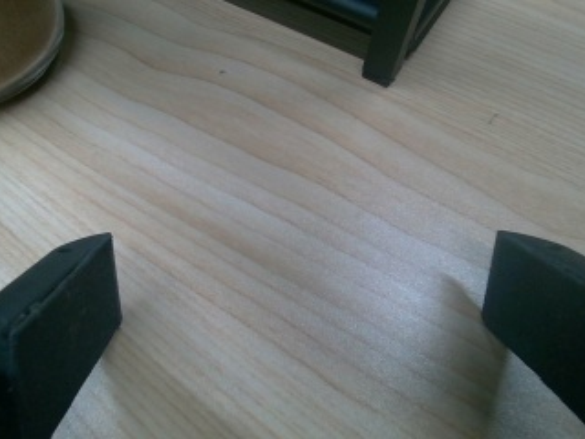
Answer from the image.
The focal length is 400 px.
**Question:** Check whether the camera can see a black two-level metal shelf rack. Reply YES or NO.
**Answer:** YES

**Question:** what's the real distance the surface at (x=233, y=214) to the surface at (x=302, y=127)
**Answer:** about 4.9 cm

